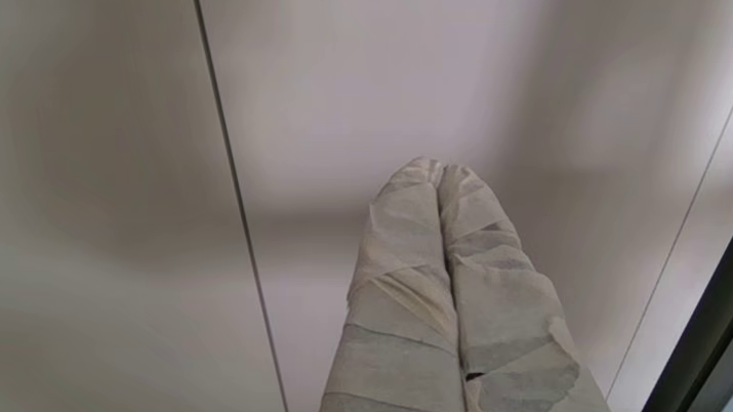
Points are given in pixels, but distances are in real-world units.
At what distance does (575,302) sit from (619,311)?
0.07 m

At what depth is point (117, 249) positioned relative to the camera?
0.65m

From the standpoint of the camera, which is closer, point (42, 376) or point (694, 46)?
point (694, 46)

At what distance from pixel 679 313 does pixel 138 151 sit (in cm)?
66.9

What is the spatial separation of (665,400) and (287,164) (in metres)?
0.73

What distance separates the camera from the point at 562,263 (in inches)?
29.46

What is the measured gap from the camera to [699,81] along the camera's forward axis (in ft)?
1.94

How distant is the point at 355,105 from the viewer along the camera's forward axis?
570 millimetres

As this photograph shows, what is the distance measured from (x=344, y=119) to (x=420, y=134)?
7.0cm

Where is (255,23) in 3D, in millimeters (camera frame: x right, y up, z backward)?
(-85, 137, -508)

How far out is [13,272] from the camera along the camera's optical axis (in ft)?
2.16

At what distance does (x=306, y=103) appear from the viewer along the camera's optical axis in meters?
0.56

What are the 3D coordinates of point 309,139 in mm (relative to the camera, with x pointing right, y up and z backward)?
(-53, 58, -591)

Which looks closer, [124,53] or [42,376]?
[124,53]

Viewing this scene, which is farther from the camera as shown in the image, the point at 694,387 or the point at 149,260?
the point at 694,387

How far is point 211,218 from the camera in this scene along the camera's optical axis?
25.35 inches

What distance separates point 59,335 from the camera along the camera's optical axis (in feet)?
2.41
